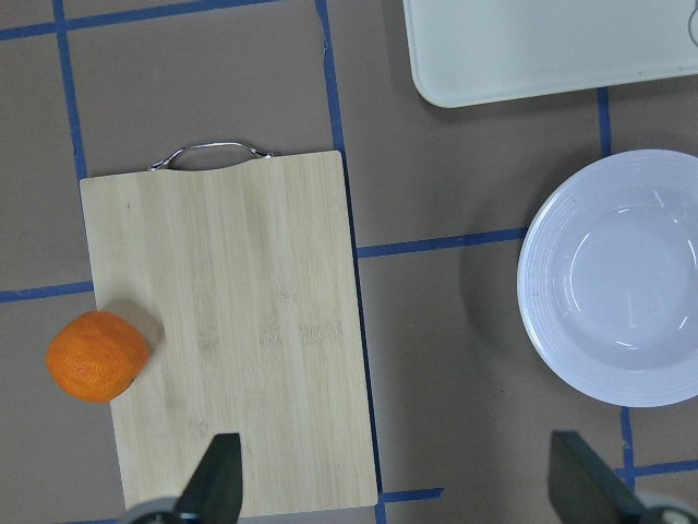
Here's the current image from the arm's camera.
dist point x=350, y=70 to the orange at pixel x=98, y=356 (m): 0.33
point x=12, y=189 depth (m): 0.48
